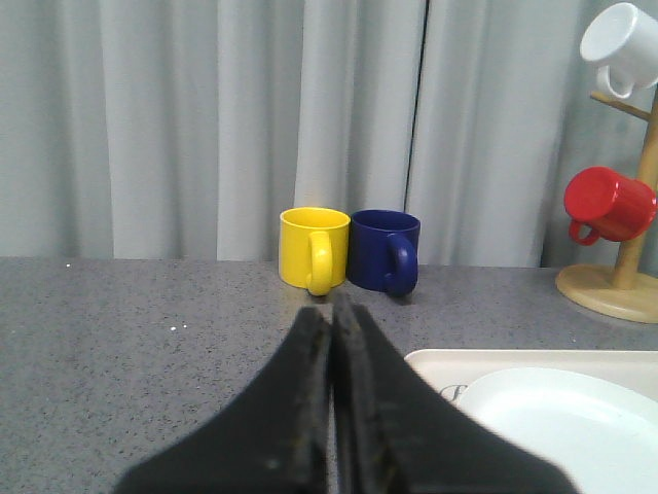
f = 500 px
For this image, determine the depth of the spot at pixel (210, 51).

0.648 metres

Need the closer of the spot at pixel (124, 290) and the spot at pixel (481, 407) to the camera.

The spot at pixel (481, 407)

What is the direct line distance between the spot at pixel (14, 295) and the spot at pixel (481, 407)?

0.511 metres

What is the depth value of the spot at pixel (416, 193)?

0.678 metres

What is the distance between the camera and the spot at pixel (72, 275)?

0.633 metres

